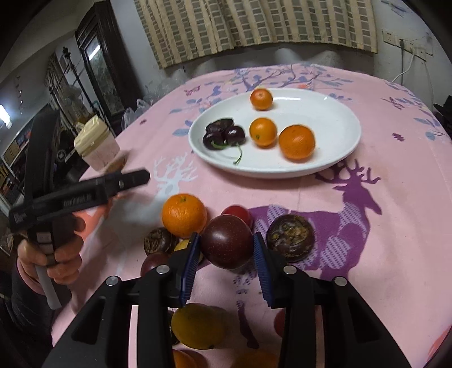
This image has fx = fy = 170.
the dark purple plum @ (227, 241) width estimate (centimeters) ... 3.9
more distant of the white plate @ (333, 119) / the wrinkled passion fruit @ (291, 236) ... white plate
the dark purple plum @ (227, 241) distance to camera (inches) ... 4.4
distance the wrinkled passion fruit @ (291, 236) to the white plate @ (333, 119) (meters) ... 0.219
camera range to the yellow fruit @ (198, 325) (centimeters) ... 9.0
